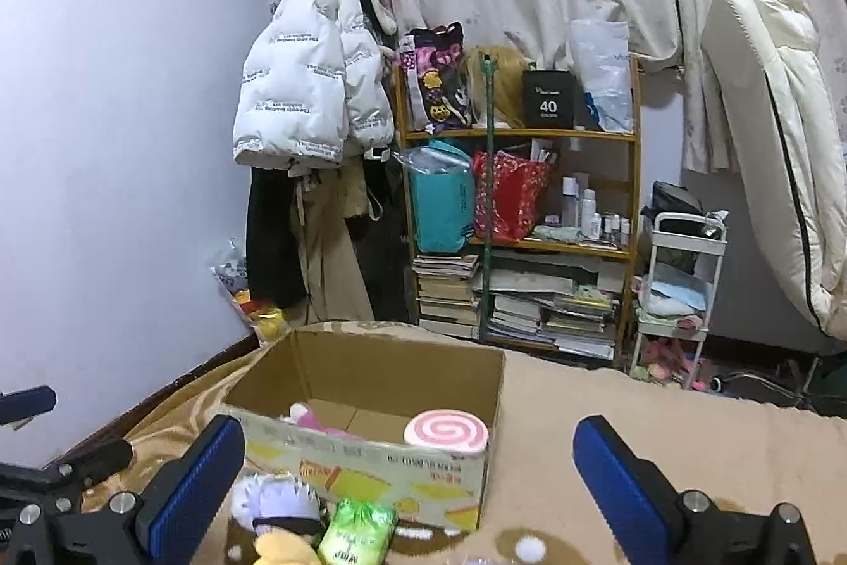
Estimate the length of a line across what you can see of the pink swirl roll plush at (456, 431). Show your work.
Real size ≈ 7.9 cm
Edges: (408, 424), (489, 437)
Size in the image = √((489 − 408)² + (437 − 424)²) = 82 px
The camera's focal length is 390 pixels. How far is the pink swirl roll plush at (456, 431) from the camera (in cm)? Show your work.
Distance = focal length × real size ÷ size in the image = 390 × 7.9 ÷ 82 = 37.6 cm
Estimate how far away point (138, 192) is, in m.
0.977
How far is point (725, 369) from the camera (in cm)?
103.3
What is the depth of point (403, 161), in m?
1.078
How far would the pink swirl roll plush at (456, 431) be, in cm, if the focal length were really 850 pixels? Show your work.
Distance = focal length × real size ÷ size in the image = 850 × 7.9 ÷ 82 = 81.9 cm
